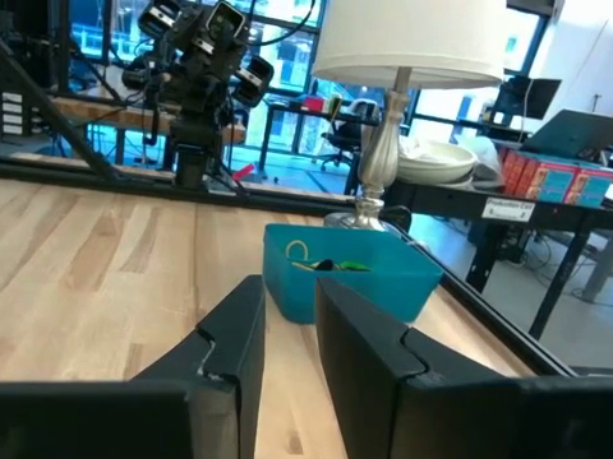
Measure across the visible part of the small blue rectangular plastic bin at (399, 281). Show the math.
True size ~ 19.5 cm
Edges: (263, 272), (439, 281)
Apparent size = sqrt((439 - 263)**2 + (281 - 272)**2) = 176 px
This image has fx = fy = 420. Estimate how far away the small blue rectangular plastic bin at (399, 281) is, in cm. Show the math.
Distance = focal length * true size / apparent size = 420 * 19.5 / 176 = 46.5 cm
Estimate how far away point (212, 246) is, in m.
0.581
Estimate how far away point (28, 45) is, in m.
1.905
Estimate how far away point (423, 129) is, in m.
4.640
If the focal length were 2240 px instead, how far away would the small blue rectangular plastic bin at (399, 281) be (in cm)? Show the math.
Distance = focal length * true size / apparent size = 2240 * 19.5 / 176 = 248.2 cm
